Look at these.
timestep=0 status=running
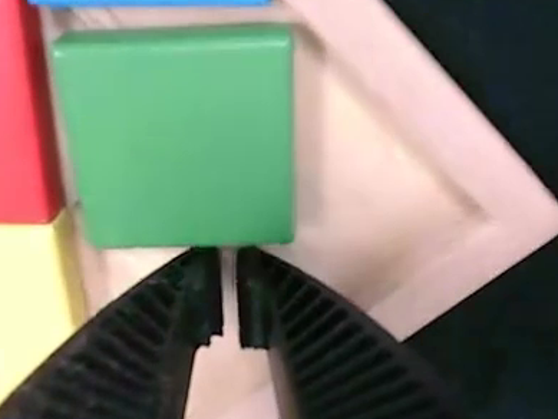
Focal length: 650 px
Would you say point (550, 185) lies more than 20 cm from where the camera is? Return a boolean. False
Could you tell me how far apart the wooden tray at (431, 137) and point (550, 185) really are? ~2.6 cm
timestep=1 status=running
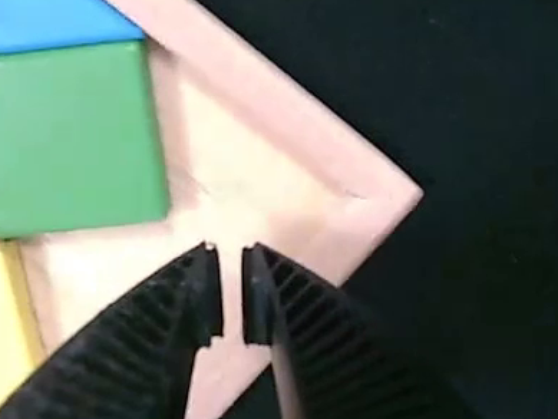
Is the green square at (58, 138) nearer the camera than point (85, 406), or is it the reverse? Point (85, 406)
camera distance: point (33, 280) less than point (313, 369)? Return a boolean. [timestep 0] False
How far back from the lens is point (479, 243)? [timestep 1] ~14.7 cm
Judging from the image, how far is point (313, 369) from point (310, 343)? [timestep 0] ~0.6 cm
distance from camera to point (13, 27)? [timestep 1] ~12.3 cm
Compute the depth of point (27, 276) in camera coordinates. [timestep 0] ~11.8 cm
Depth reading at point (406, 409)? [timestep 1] ~8.9 cm
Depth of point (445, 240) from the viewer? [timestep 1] ~14.7 cm
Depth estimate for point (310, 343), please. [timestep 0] ~10.2 cm
